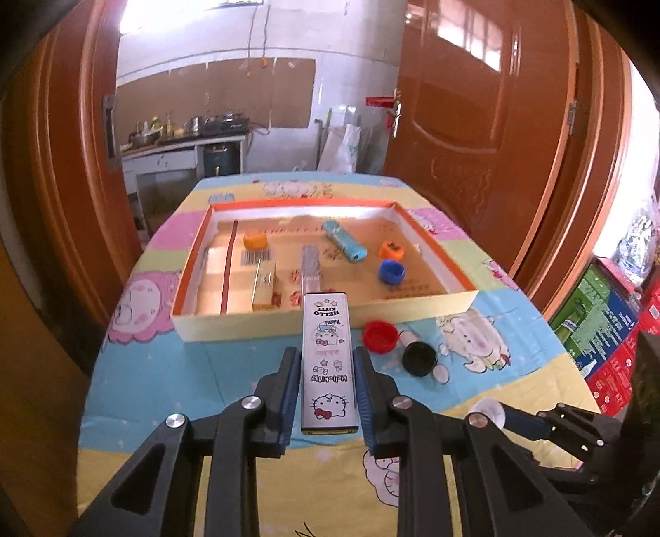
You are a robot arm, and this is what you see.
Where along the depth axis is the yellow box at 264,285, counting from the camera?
The depth is 232 mm.
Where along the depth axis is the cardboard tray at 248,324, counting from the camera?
The depth is 193 mm.
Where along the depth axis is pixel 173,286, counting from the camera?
The depth is 242 mm.
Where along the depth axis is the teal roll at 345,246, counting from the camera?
The depth is 306 mm.
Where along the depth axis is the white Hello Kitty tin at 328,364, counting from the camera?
The depth is 117 mm.
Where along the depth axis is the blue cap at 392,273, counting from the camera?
The depth is 289 mm.
